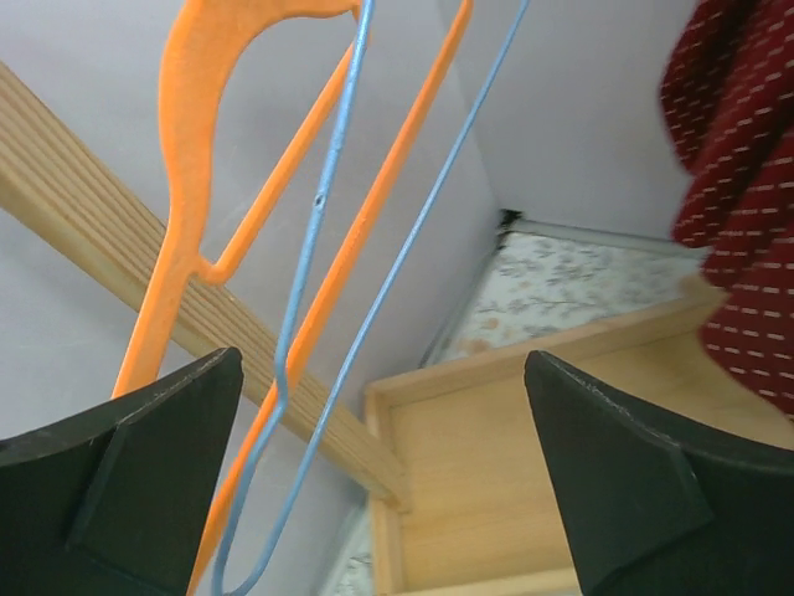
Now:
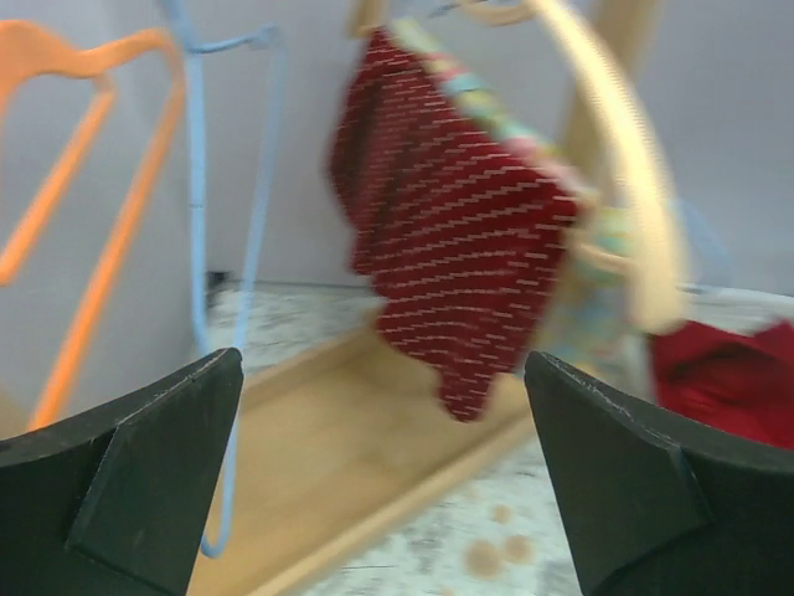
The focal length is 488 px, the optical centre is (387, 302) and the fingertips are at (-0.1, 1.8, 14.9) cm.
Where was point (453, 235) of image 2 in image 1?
out of view
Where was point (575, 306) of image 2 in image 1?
out of view
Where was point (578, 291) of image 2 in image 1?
out of view
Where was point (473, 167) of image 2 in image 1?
out of view
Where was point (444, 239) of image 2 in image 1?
out of view
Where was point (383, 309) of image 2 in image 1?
[714, 313]
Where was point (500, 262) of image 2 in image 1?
out of view
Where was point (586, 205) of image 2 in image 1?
out of view
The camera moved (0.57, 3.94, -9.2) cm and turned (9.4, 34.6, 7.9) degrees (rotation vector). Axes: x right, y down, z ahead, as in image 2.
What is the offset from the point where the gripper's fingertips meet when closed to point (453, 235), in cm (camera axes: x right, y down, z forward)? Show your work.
In image 1: out of view, so can't triangulate
Estimated depth ≈ 33.1 cm
Right of the camera = (x − centre x) × depth / focal length = (453 − 387) × 33.1 / 488 = 4.5 cm
Down from the camera = (y − centre y) × depth / focal length = (235 − 302) × 33.1 / 488 = -4.5 cm
Offset = (right, down, depth) − fingertips = (4.5, -4.5, 33.1) − (-0.1, 1.8, 14.9) = (4.6, -6.3, 18.2) cm
If I closed now, would that point be between the fingertips? no
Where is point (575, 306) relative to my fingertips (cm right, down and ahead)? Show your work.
In image 1: out of view, so can't triangulate
Estimated depth ≈ 36.1 cm
Right of the camera = (x − centre x) × depth / focal length = (575 − 387) × 36.1 / 488 = 13.9 cm
Down from the camera = (y − centre y) × depth / focal length = (306 − 302) × 36.1 / 488 = 0.3 cm
Offset = (right, down, depth) − fingertips = (13.9, 0.3, 36.1) − (-0.1, 1.8, 14.9) = (14.0, -1.5, 21.2) cm
If I closed now, would that point be between the fingertips? no
